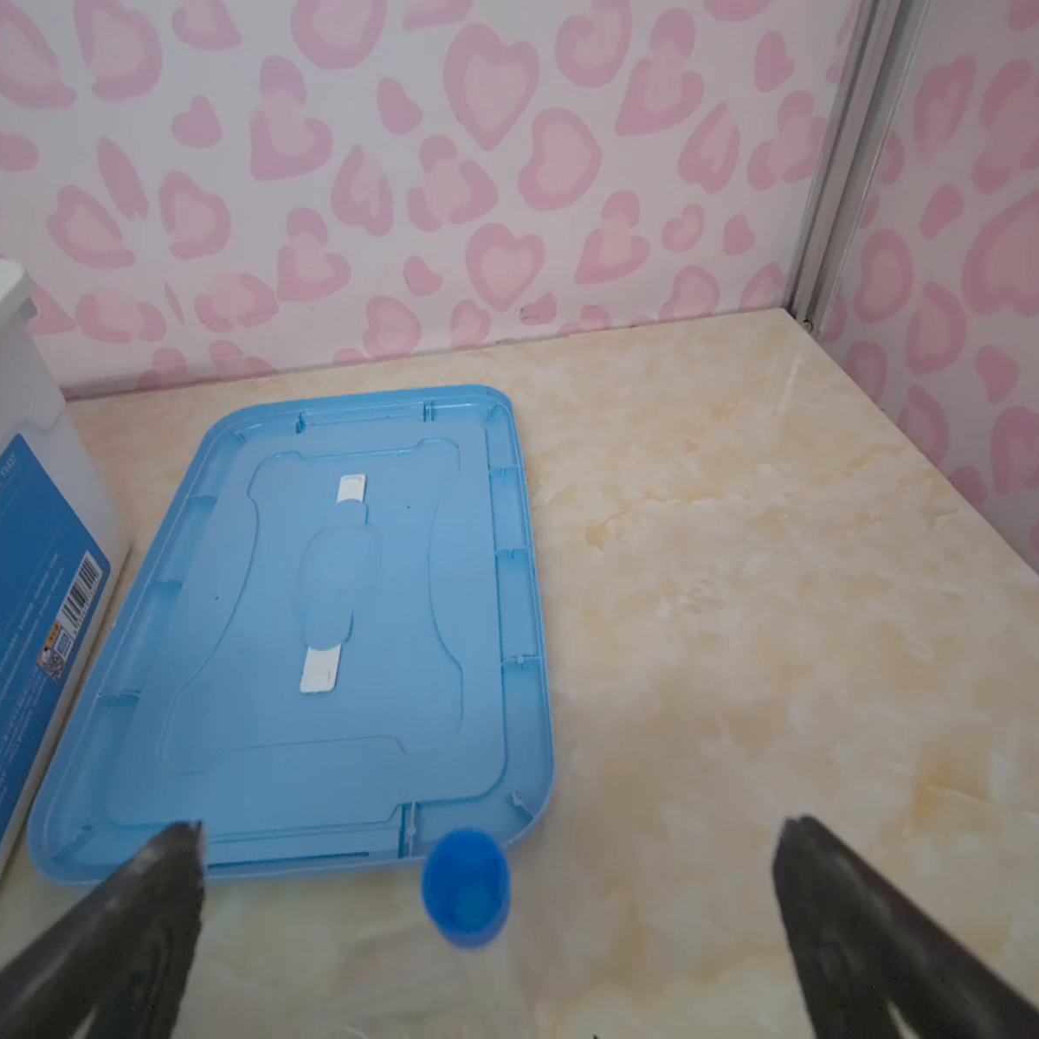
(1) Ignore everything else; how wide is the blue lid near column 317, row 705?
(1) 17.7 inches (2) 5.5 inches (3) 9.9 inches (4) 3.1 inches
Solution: 3
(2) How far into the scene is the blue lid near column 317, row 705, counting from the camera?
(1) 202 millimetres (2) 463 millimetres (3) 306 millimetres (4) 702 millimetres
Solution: 3
